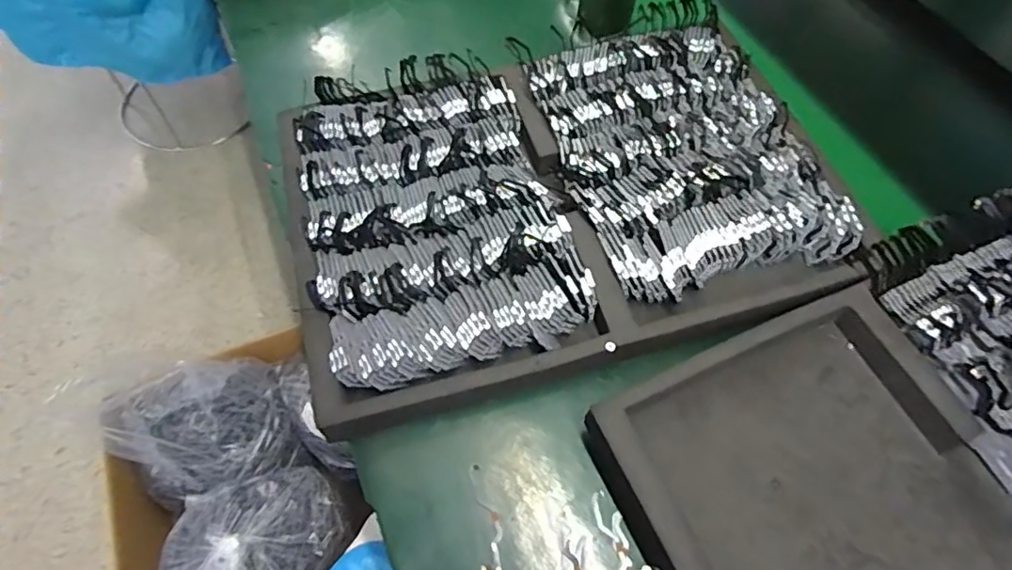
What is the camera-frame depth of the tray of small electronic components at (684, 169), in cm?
47.1
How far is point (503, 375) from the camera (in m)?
0.430
